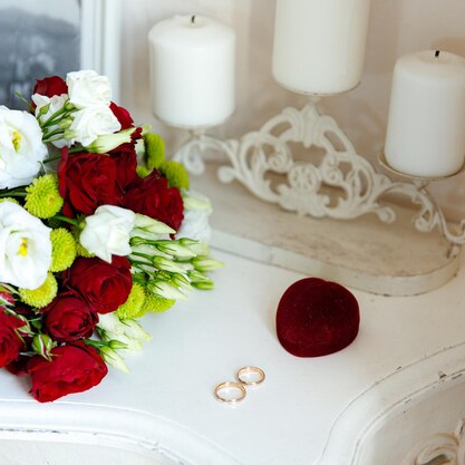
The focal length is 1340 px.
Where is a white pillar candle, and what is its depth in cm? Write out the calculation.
Location: (429, 114)
Opposite edges: (420, 176), (438, 51)
Size in the image = √((438 − 420)² + (176 − 51)²) = 126 px
Real size ≈ 9.0 cm
Distance from the camera = focal length × real size / size in the image = 1340 × 9.0 / 126 = 95.7 cm
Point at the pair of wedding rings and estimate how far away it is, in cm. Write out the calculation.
Location: (239, 385)
Opposite edges: (216, 399), (262, 370)
Size in the image = √((262 − 216)² + (399 − 370)²) = 54 px
Real size ≈ 3.7 cm
Distance from the camera = focal length × real size / size in the image = 1340 × 3.7 / 54 = 91.8 cm
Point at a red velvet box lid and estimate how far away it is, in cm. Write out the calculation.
Location: (317, 318)
Opposite edges: (277, 328), (358, 307)
Size in the image = √((358 − 277)² + (328 − 307)²) = 84 px
Real size ≈ 5.9 cm
Distance from the camera = focal length × real size / size in the image = 1340 × 5.9 / 84 = 94.1 cm
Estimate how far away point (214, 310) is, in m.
0.979
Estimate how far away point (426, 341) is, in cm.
94.5
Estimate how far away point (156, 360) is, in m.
0.932
